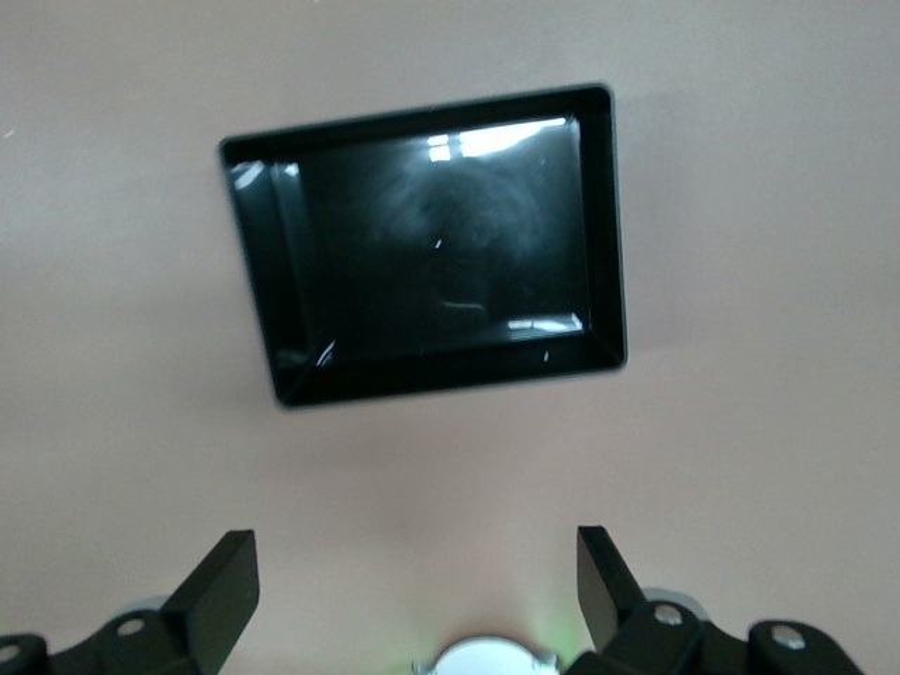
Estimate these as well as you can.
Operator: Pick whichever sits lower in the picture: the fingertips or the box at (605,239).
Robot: In the picture, the fingertips appear lower than the box at (605,239).
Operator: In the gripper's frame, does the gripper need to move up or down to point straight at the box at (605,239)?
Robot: Go up.
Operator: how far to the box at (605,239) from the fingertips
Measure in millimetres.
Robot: Looks like 386 millimetres.
